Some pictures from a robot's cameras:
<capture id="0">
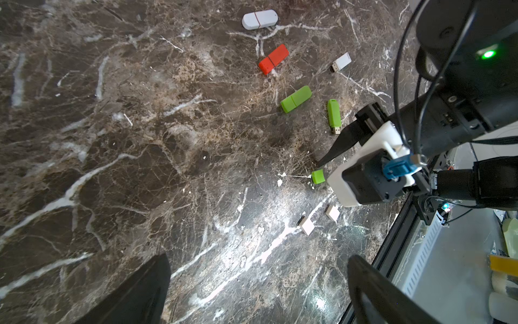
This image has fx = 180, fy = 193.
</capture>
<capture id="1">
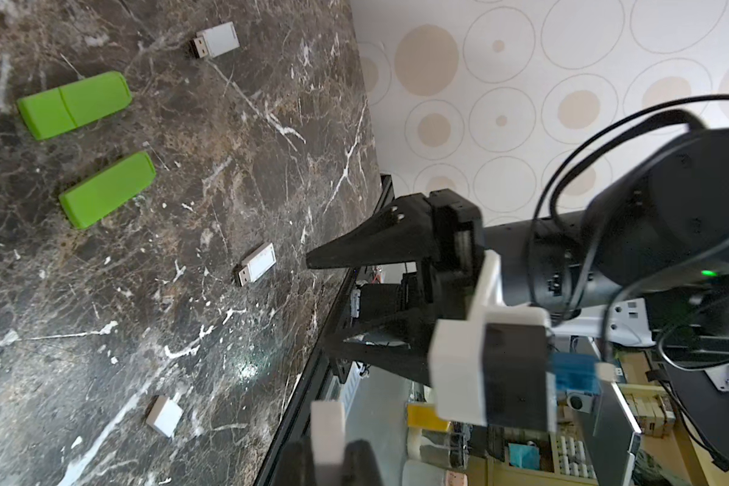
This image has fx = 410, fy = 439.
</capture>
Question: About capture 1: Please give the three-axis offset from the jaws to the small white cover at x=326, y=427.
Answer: right 0.0 cm, up 0.9 cm, forward 0.2 cm

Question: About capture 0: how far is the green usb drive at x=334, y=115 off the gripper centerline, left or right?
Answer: right 12.9 cm

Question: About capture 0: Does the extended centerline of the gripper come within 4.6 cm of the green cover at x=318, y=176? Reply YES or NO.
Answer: NO

